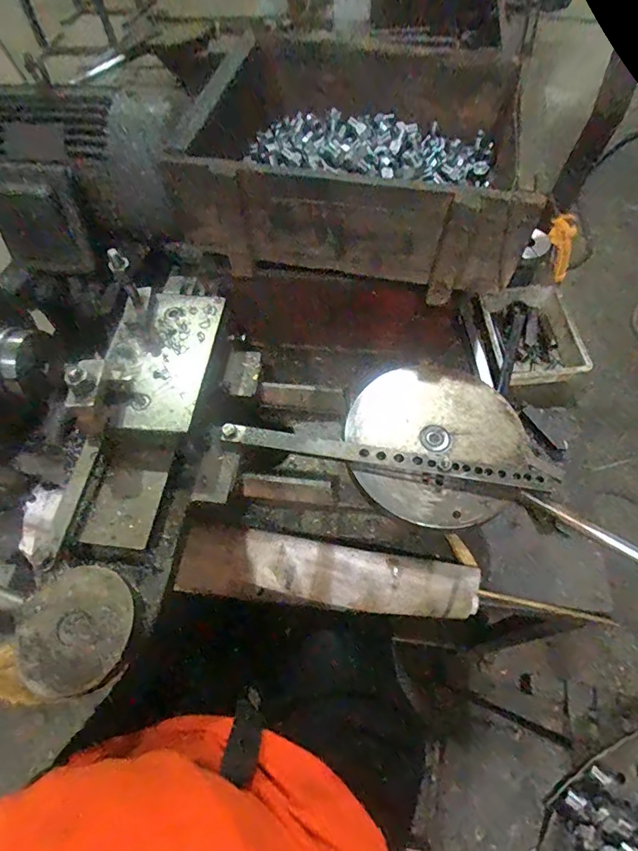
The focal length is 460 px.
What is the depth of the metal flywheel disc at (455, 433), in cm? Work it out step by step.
Endpoints: (344, 438), (529, 440)
Actual size ~ 19.7 cm
Size in the image = sqrt((529 - 344)**2 + (440 - 438)**2) = 185 px
Distance = focal length * actual size / size in the image = 460 * 19.7 / 185 = 49.0 cm
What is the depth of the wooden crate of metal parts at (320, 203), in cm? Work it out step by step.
Endpoints: (172, 193), (544, 195)
Actual size ~ 49.2 cm
Size in the image = sqrt((544 - 172)**2 + (195 - 193)**2) = 372 px
Distance = focal length * actual size / size in the image = 460 * 49.2 / 372 = 60.8 cm
